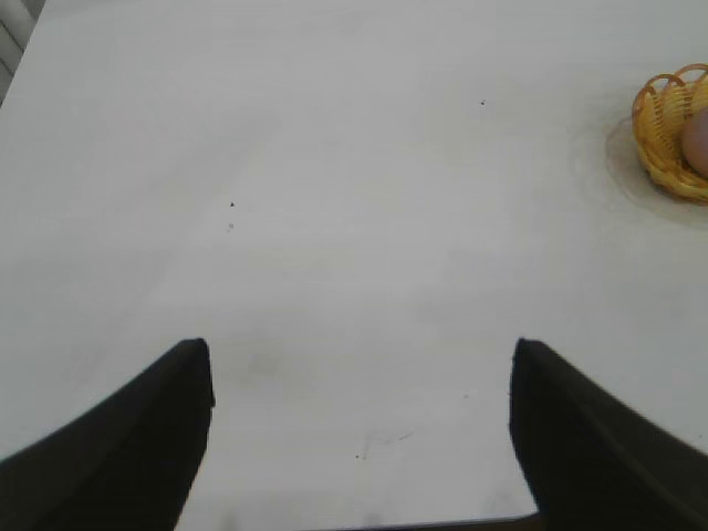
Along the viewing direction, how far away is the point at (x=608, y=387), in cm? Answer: Around 34.9 centimetres
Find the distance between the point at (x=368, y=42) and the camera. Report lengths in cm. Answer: Around 52.0 centimetres
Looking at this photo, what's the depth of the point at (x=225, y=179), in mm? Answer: Around 435 millimetres
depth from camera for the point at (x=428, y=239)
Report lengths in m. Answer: Around 0.406 metres
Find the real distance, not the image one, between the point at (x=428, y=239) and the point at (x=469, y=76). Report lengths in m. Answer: Around 0.175 metres
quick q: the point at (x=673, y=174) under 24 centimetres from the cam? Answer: No
